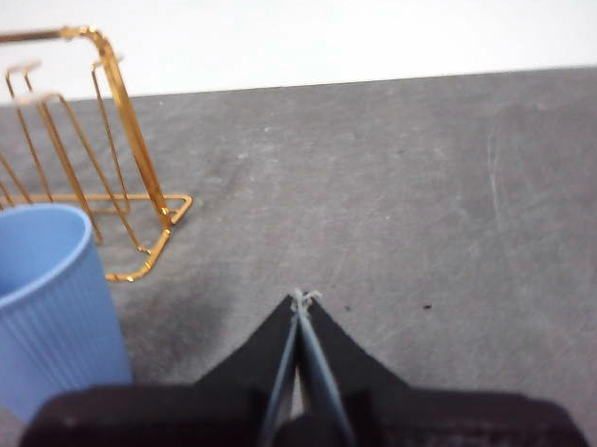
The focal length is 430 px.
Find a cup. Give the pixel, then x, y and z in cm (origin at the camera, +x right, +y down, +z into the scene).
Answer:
[48, 299], at (-10.8, 3.3, 18.7)

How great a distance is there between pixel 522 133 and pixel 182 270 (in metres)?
0.394

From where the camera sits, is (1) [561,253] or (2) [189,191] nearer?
(1) [561,253]

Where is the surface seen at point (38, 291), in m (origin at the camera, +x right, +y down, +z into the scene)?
(-0.108, 0.028, 0.182)

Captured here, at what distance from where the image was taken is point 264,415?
73mm

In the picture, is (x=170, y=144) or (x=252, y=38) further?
(x=252, y=38)

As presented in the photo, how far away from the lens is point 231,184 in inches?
17.95

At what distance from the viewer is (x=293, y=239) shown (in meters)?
0.363

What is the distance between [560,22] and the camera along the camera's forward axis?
24.85 inches

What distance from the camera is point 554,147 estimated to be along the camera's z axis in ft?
1.469

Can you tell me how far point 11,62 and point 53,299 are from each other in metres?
0.758

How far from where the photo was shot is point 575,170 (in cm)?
40.7

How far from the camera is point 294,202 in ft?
1.354

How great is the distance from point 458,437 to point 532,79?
701mm

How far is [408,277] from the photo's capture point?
309 mm

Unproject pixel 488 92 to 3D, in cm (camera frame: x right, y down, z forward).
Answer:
(26.6, -18.3, 60.1)

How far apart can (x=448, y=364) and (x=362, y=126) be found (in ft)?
1.197

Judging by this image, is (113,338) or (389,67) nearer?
(113,338)
